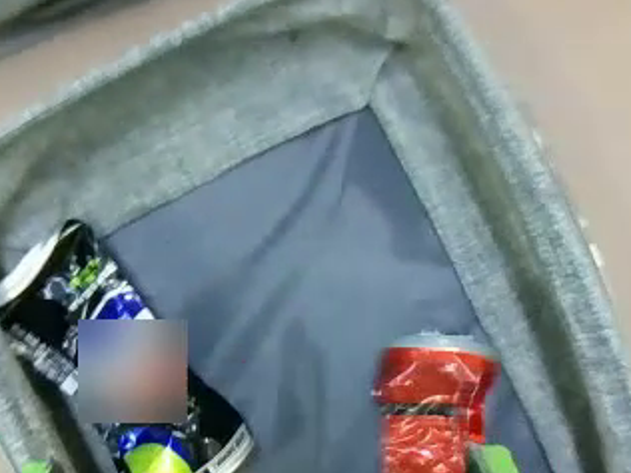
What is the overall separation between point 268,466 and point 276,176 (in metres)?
0.13

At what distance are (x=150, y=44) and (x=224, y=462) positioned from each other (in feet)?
0.54

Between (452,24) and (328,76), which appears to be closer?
(452,24)

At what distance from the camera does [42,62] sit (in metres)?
0.34

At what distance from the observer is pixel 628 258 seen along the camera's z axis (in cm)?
34.5

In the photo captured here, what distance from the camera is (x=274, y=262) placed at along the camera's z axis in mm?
325

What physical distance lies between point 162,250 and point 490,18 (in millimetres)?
201

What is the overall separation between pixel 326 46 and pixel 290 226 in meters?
0.08

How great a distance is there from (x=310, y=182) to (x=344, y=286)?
0.163 feet

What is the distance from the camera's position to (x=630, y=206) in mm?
348

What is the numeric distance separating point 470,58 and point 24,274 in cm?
19.4

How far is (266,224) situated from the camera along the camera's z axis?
1.072 ft

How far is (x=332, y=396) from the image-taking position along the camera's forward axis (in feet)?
1.05

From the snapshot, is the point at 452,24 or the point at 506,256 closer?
the point at 452,24

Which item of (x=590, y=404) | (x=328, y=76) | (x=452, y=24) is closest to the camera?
(x=452, y=24)

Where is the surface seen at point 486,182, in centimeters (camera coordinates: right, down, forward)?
(7.7, -2.5, 31.8)

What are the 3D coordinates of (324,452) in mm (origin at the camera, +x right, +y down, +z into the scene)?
(5, 98, 318)

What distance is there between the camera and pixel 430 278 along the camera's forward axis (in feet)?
1.07

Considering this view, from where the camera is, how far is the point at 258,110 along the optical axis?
1.064 feet

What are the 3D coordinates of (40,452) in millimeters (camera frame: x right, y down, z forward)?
(-103, 81, 249)

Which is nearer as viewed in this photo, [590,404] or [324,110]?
[590,404]

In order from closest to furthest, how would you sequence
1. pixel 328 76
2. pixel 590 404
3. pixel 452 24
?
pixel 452 24
pixel 590 404
pixel 328 76

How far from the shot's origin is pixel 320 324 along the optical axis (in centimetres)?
32.4
